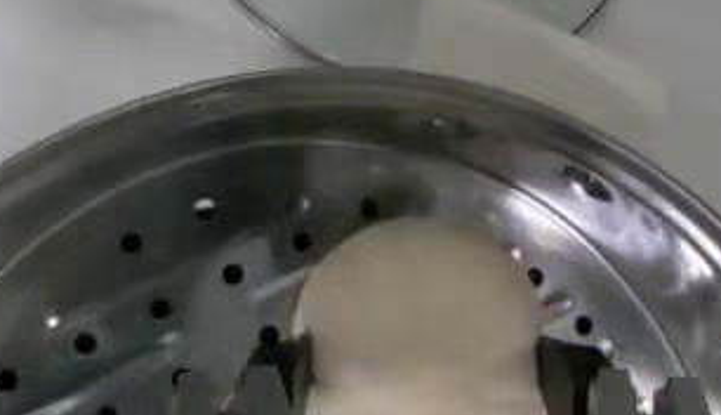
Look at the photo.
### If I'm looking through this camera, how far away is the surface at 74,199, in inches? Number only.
9.7

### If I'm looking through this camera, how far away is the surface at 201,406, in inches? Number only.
6.4

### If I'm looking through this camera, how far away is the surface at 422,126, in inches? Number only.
9.9

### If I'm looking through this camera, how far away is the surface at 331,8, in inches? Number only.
16.6

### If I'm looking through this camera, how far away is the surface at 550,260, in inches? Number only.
10.3

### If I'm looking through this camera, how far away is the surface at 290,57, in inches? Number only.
16.6

